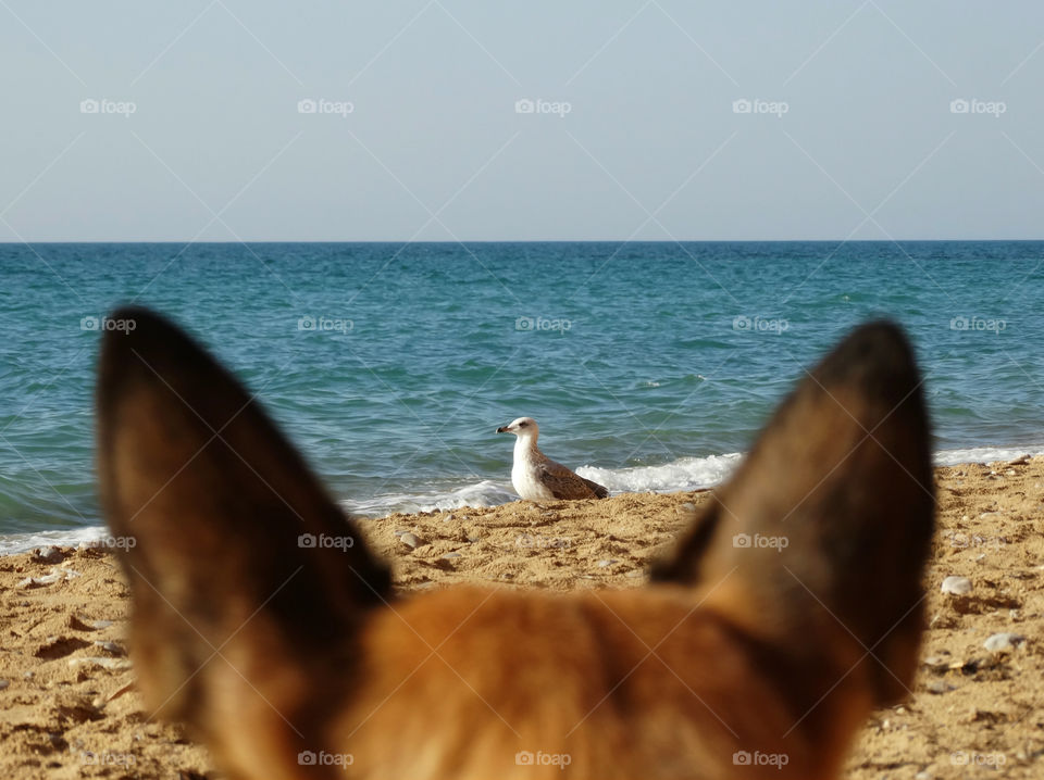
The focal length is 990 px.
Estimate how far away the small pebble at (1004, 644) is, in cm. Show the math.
Opposite edges: (983, 645), (1025, 639)
True size ≈ 21.6 cm
Apparent size = sqrt((1025 - 983)^2 + (645 - 639)^2) = 42 px
Distance from the camera = focal length * true size / apparent size = 990 * 21.6 / 42 = 509.1 cm
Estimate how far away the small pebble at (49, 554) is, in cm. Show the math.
Opposite edges: (33, 556), (65, 554)
True size ≈ 25.7 cm
Apparent size = sqrt((65 - 33)^2 + (556 - 554)^2) = 32 px
Distance from the camera = focal length * true size / apparent size = 990 * 25.7 / 32 = 795.1 cm
